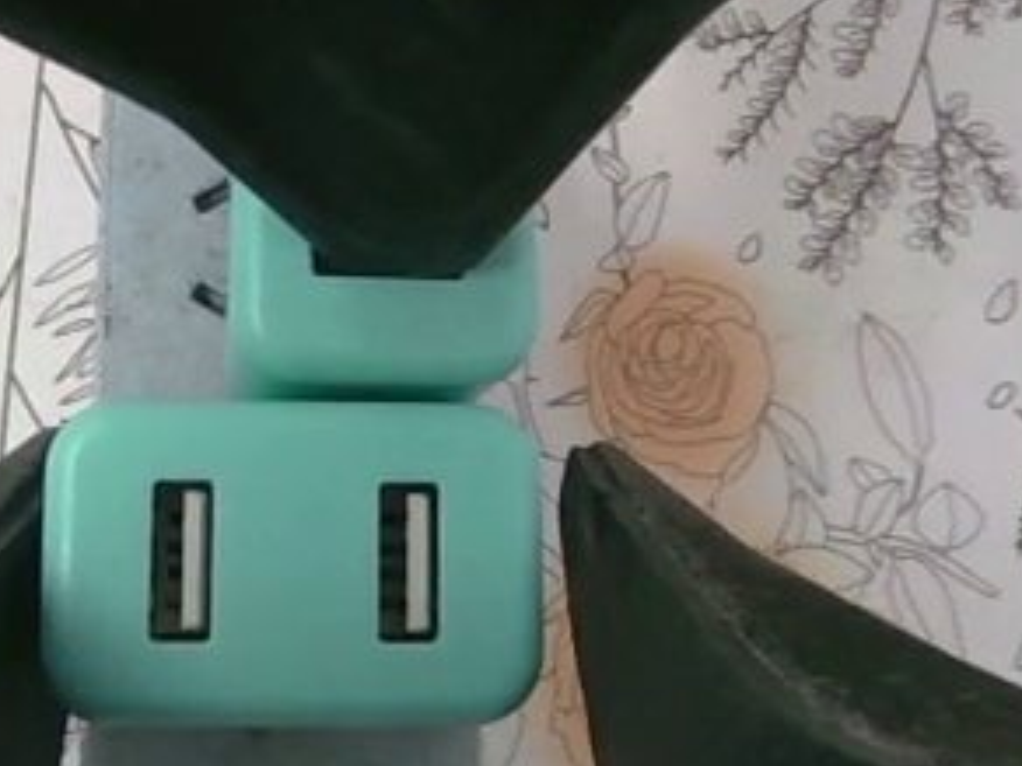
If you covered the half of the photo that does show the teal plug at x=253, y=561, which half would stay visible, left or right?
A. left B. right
B
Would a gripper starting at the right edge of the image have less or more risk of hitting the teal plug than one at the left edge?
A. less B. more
A
